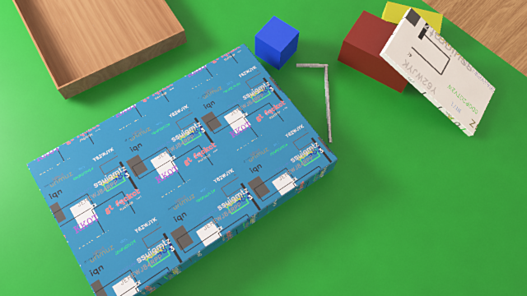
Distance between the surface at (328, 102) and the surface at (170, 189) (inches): 6.5 inches
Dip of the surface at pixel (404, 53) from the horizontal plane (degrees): 24°
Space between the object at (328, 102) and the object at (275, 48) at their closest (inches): 0.4 inches
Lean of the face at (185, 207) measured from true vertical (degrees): 90°
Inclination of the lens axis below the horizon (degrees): 67°
